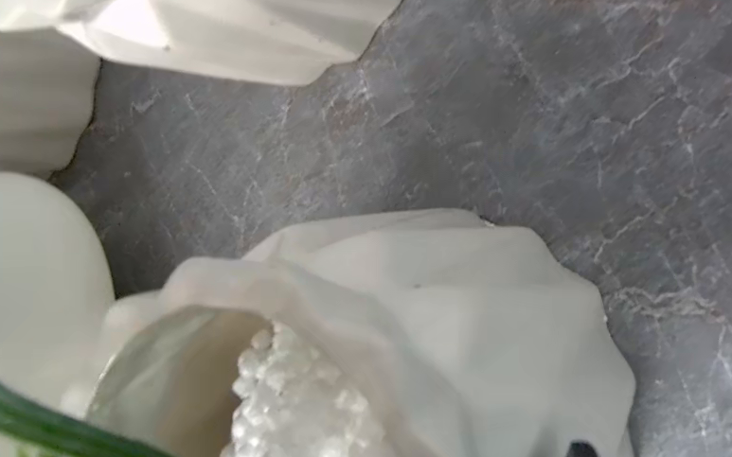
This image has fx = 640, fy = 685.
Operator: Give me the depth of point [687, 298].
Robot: From the lens, point [687, 298] is about 13 cm away.
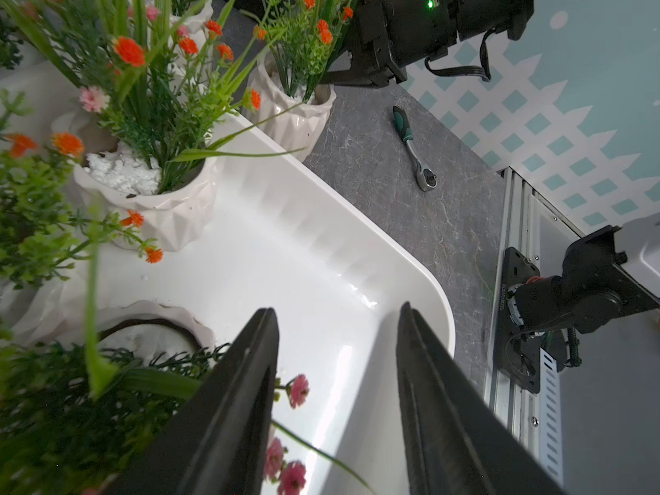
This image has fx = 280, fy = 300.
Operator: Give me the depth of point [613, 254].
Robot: From the lens, point [613, 254] is about 29 cm away.
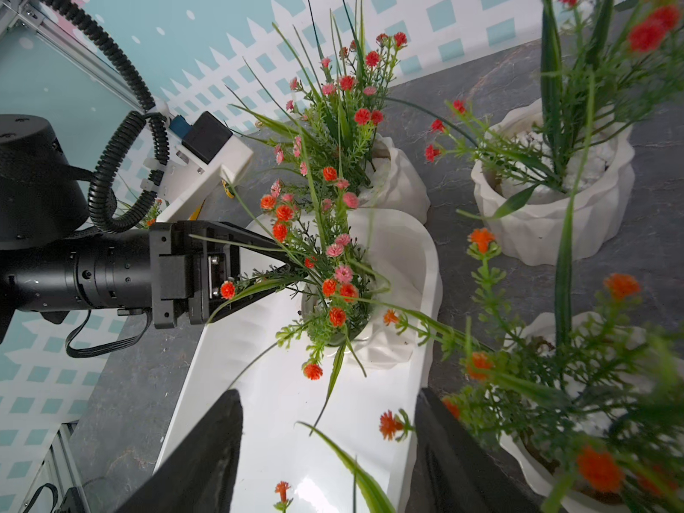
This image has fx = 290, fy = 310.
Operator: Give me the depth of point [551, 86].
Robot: From the lens, point [551, 86] is about 14 cm away.
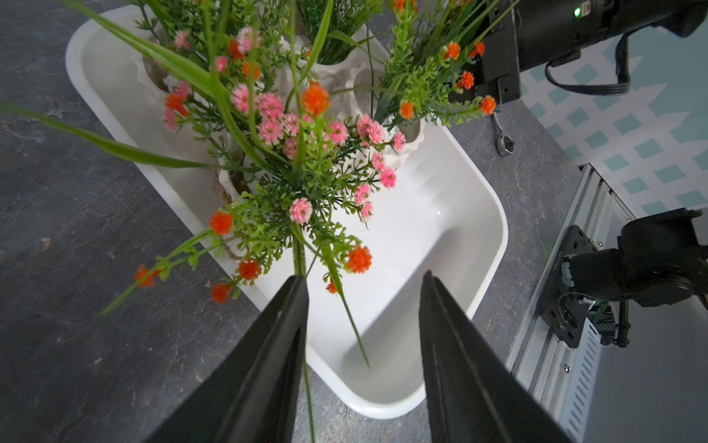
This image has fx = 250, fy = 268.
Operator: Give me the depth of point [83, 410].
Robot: From the lens, point [83, 410] is about 16 cm away.
